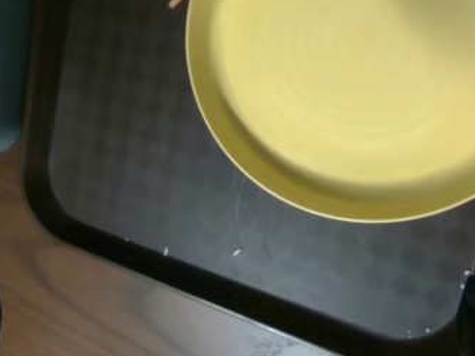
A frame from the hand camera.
How far the fingers are from the yellow plate at x=391, y=10?
Answer:
8 inches, roughly.
Are the gripper fingertips closer than 20 inches to the dark brown rectangular serving tray at x=138, y=194? (Y/N)
Answer:
Y
